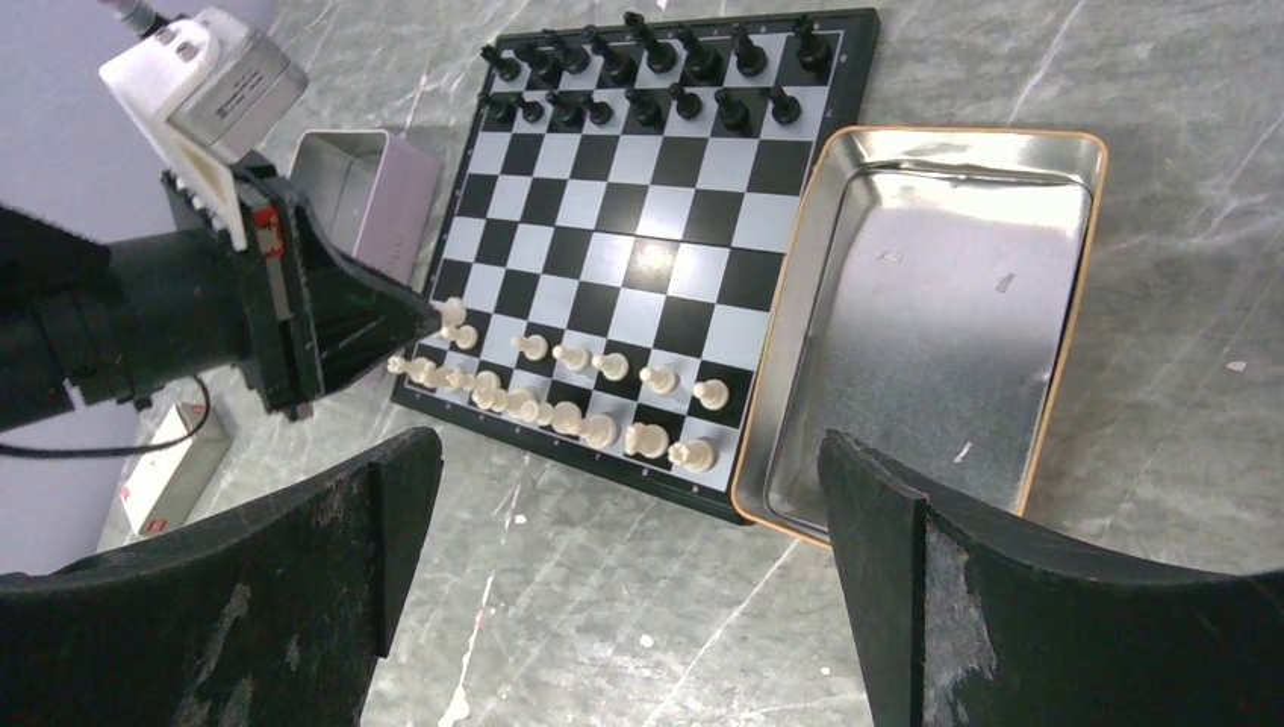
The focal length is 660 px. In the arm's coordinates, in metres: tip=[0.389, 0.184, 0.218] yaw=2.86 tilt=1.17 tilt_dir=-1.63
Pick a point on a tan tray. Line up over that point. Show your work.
Tan tray: at (928, 291)
Going straight down, the gripper lands at: (840, 486)
Offset right in the picture: about 0.050 m
Offset up in the picture: about 0.093 m
Picture right, in the arm's axes = (cos(yaw), sin(yaw)) = (cos(2.86), sin(2.86)) = (-0.961, 0.278)
Picture up, in the arm's axes = (-sin(yaw), cos(yaw)) = (-0.278, -0.961)
Move = offset right * picture right + offset up * picture up = 0.050 * (-0.961, 0.278) + 0.093 * (-0.278, -0.961) = (-0.074, -0.075) m
New position = tip + move = (0.389, 0.184) + (-0.074, -0.075) = (0.315, 0.109) m
Length of the move = sqrt((-0.074)^2 + (-0.075)^2) = 0.105 m
Already lined up (within 0.02 m)? 0.105 >= 0.02, so no
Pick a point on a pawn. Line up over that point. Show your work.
Pawn: at (710, 393)
Going straight down, the gripper lands at: (840, 486)
Offset right in the picture: about -0.056 m
Offset up in the picture: about 0.047 m
Picture right, in the arm's axes = (cos(yaw), sin(yaw)) = (cos(2.86), sin(2.86)) = (-0.961, 0.278)
Picture up, in the arm's axes = (-sin(yaw), cos(yaw)) = (-0.278, -0.961)
Move = offset right * picture right + offset up * picture up = -0.056 * (-0.961, 0.278) + 0.047 * (-0.278, -0.961) = (0.041, -0.061) m
New position = tip + move = (0.389, 0.184) + (0.041, -0.061) = (0.430, 0.123) m
Length of the move = sqrt(0.041^2 + (-0.061)^2) = 0.073 m
Already lined up (within 0.02 m)? 0.073 >= 0.02, so no
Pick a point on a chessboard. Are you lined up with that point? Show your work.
Chessboard: at (653, 124)
Going straight down, the gripper lands at: (840, 486)
Offset right in the picture: about -0.094 m
Offset up in the picture: about 0.221 m
Picture right, in the arm's axes = (cos(yaw), sin(yaw)) = (cos(2.86), sin(2.86)) = (-0.961, 0.278)
Picture up, in the arm's axes = (-sin(yaw), cos(yaw)) = (-0.278, -0.961)
Move = offset right * picture right + offset up * picture up = -0.094 * (-0.961, 0.278) + 0.221 * (-0.278, -0.961) = (0.029, -0.239) m
New position = tip + move = (0.389, 0.184) + (0.029, -0.239) = (0.418, -0.055) m
Length of the move = sqrt(0.029^2 + (-0.239)^2) = 0.241 m
Lined up (within 0.02 m)? 0.241 >= 0.02, so no
